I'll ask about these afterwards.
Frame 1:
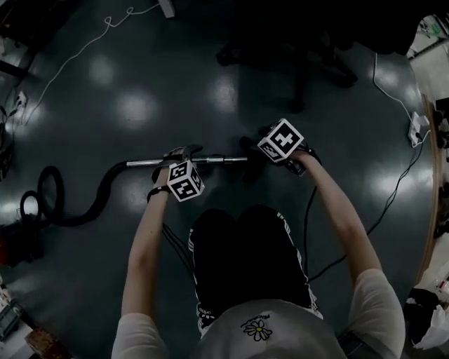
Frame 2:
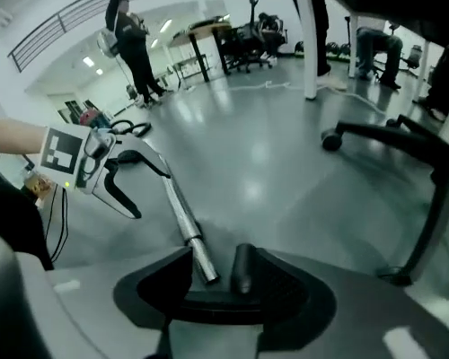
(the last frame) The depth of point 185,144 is 60 cm.
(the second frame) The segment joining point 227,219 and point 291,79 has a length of 137 cm.
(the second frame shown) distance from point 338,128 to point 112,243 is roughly 80 cm
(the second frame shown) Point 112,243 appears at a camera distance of 34 cm.
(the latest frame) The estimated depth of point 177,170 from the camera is 49 cm.
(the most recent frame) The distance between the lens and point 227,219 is 31 cm.
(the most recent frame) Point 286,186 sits 33 cm from the camera.
